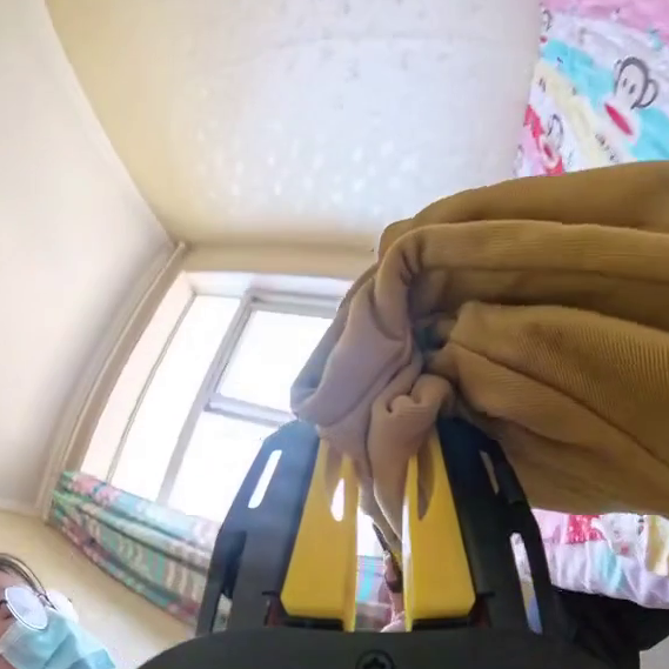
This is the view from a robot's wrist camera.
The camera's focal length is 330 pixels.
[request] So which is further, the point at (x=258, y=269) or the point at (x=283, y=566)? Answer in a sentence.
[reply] The point at (x=258, y=269), it's more distant.
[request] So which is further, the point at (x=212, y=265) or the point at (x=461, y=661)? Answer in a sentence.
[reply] The point at (x=212, y=265), it's more distant.
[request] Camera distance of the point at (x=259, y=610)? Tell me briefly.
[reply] 49mm or so.
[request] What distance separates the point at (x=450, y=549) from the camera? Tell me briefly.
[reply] Maybe 58mm.
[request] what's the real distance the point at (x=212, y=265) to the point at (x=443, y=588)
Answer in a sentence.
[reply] My estimate is 2440mm.
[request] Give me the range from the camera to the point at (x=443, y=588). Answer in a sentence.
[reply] It's roughly 50mm from the lens.
